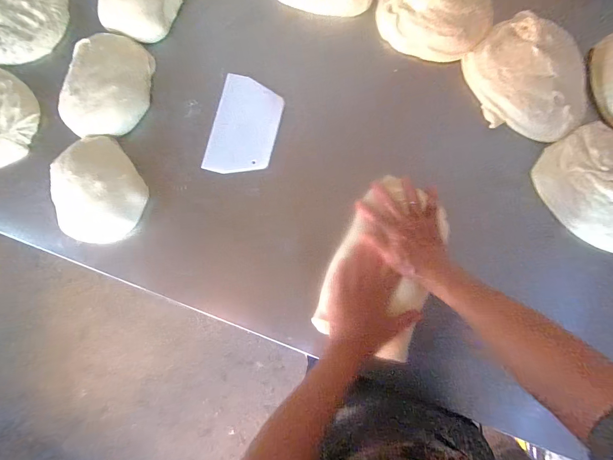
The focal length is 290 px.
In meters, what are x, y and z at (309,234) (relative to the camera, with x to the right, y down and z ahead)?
(0.007, 0.012, 0.710)

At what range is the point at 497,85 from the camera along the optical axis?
0.491m

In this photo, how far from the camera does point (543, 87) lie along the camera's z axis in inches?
18.45

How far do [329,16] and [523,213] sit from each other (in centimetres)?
52.6

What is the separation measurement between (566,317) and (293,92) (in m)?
0.686

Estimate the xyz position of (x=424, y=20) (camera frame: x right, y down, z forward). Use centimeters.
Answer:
(21.5, -37.9, 53.4)

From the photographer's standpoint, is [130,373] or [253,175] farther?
[130,373]

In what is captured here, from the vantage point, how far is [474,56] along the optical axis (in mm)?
505

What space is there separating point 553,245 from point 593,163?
0.166 metres

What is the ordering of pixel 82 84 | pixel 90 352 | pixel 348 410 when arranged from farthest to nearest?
1. pixel 90 352
2. pixel 82 84
3. pixel 348 410

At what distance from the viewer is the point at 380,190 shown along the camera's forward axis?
0.507 meters

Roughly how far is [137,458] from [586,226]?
80.84 inches

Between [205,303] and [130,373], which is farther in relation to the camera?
[130,373]

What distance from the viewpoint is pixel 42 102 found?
1.970ft

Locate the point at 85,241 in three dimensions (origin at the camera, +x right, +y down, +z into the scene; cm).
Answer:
(-42.2, 2.1, 56.1)

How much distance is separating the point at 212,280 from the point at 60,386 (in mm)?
1374

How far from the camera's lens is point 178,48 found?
1.910 ft

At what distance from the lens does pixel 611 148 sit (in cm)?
45.5

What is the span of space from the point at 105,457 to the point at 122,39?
189.9 centimetres

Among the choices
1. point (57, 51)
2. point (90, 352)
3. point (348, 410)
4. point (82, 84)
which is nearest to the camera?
point (348, 410)

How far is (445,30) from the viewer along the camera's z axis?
1.732 feet

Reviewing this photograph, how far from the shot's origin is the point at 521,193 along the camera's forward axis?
21.70 inches

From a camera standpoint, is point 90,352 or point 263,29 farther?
point 90,352
